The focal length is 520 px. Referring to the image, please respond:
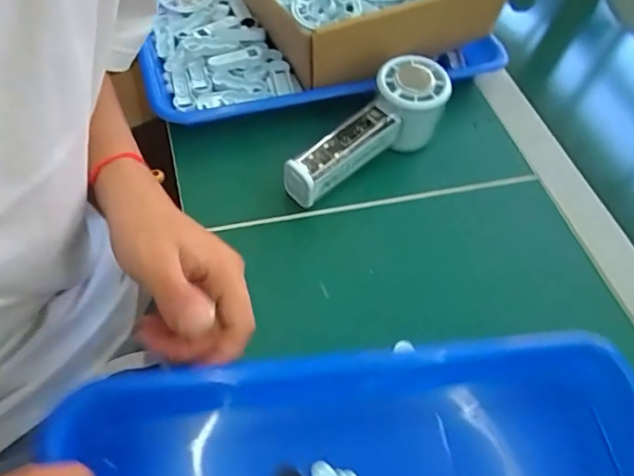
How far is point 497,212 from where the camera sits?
0.521 m

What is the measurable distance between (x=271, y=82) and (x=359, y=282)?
0.321 meters

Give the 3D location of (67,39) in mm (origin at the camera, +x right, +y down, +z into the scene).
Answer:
(-118, -94, 240)

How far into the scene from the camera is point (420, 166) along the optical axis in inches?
18.87

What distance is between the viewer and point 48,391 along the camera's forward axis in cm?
34.9

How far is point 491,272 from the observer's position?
542 mm

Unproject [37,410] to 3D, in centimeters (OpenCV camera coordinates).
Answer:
(-18.9, 11.7, 34.4)

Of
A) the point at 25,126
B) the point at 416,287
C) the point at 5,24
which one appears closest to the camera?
the point at 5,24

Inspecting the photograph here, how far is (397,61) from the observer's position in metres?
0.433

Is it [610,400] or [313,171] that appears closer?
[610,400]

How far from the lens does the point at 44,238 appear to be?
0.276 meters

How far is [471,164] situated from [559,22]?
56.8cm

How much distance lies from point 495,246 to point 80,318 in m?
0.387

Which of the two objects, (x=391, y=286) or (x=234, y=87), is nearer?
(x=234, y=87)

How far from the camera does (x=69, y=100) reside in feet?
0.835

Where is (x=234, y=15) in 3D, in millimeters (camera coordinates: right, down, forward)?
(-83, -225, 523)

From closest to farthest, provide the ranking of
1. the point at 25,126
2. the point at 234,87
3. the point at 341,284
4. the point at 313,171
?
the point at 25,126, the point at 313,171, the point at 234,87, the point at 341,284

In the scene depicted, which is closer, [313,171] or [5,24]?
[5,24]

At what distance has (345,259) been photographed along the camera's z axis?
71.8 cm

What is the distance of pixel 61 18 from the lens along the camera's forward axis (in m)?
0.233

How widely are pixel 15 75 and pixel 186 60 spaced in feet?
0.889

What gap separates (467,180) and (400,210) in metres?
0.189

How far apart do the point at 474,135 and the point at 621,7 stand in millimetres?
438
